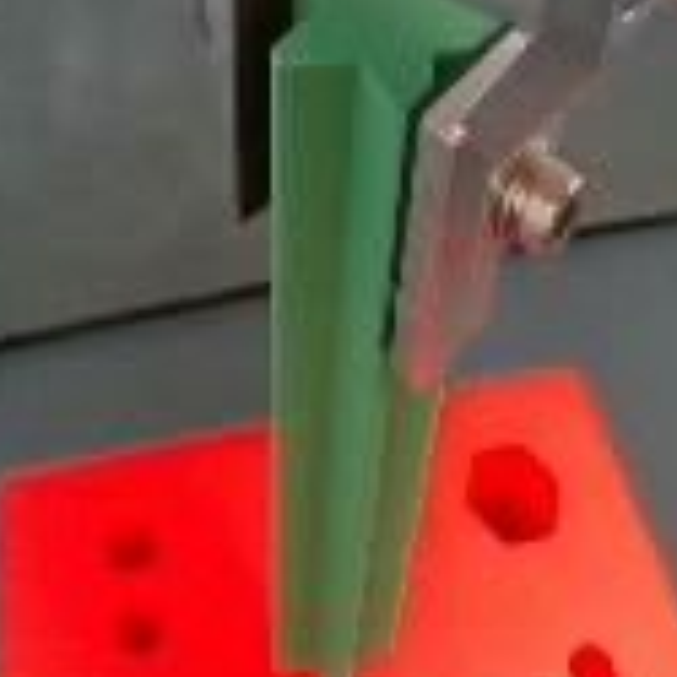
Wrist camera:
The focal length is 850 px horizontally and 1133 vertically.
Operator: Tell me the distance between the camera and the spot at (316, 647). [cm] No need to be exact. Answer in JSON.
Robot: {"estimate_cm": 22}
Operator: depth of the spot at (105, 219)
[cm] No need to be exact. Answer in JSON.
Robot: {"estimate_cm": 40}
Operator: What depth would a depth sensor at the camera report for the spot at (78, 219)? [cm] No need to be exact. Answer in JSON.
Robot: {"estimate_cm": 40}
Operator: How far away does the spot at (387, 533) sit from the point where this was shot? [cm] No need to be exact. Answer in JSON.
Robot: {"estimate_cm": 19}
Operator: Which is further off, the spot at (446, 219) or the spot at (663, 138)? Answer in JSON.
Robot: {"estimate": "spot at (663, 138)"}
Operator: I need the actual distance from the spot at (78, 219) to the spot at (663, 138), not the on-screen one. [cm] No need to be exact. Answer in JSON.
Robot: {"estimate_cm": 31}
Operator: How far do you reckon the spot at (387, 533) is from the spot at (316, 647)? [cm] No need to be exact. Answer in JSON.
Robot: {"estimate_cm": 4}
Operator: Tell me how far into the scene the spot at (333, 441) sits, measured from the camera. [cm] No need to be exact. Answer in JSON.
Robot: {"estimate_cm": 17}
